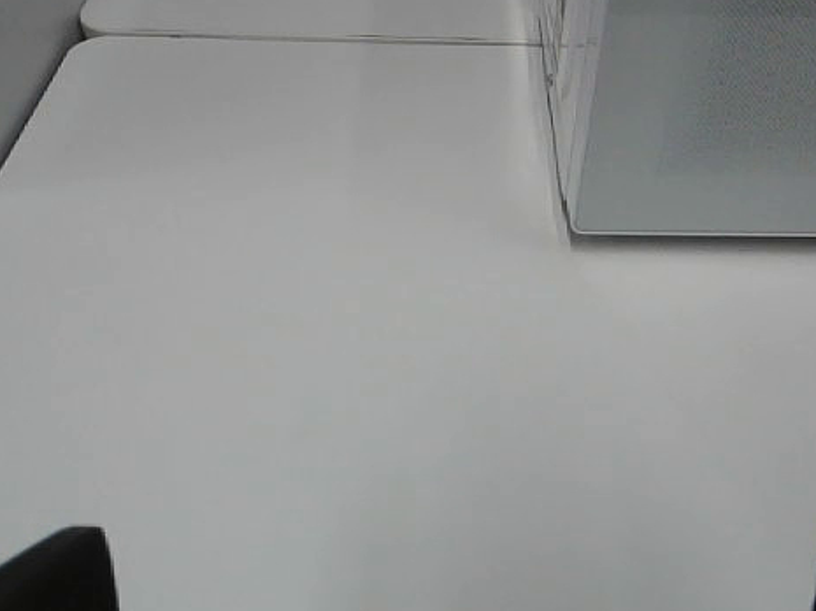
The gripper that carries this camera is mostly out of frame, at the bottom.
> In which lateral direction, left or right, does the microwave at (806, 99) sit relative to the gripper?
Right, no doubt.
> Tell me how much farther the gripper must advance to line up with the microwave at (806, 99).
The microwave at (806, 99) is 37.6 centimeters ahead.
